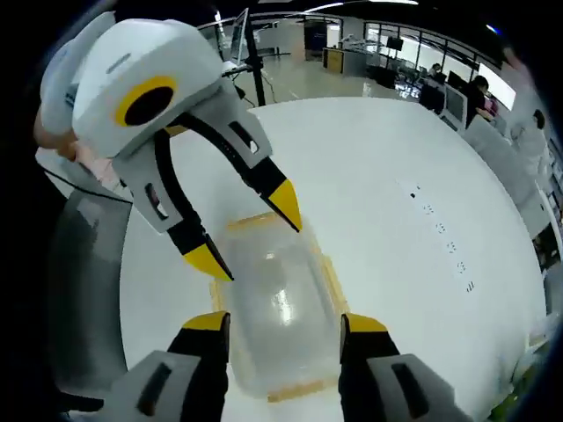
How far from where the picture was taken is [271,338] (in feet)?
0.637

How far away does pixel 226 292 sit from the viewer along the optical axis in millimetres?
228

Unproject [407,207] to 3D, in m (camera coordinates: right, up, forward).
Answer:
(0.222, 0.033, 0.276)

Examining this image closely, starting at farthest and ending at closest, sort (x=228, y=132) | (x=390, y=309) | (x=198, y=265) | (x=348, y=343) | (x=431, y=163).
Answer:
(x=431, y=163) → (x=390, y=309) → (x=198, y=265) → (x=228, y=132) → (x=348, y=343)

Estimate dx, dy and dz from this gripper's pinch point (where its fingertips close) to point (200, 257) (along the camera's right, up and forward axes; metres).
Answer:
(-0.074, 0.031, 0.002)

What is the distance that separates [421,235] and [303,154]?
0.907ft

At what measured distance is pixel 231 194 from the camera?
31.9 cm

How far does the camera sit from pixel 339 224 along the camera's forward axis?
0.269 metres

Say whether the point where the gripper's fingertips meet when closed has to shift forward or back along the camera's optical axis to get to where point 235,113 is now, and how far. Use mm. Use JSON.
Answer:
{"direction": "back", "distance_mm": 29}

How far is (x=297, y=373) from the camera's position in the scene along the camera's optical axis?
0.167 m

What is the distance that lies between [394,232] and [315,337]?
193 mm

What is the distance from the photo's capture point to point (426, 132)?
427mm

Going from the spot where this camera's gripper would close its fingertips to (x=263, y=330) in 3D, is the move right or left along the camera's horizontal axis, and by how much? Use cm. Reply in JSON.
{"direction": "left", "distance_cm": 3.5}

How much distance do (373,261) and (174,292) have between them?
29.2 cm

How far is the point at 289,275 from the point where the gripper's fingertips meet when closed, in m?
0.108

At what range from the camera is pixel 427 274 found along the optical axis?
0.210m

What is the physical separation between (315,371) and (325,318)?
70 millimetres

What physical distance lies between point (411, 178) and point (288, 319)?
0.356 m

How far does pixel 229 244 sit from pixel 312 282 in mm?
132

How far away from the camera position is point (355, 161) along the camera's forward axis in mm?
344

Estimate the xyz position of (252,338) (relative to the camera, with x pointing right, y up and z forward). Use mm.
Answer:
(-38, -138, 194)

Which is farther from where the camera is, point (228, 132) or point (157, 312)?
point (157, 312)

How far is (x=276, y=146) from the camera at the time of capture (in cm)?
38.7

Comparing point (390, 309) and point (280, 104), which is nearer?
point (390, 309)

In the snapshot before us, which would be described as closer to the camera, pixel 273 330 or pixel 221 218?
pixel 273 330

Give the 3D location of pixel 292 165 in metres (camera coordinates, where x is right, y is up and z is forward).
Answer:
(0.018, 0.117, 0.347)

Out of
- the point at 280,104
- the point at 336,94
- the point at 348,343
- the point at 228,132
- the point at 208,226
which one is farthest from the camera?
the point at 336,94
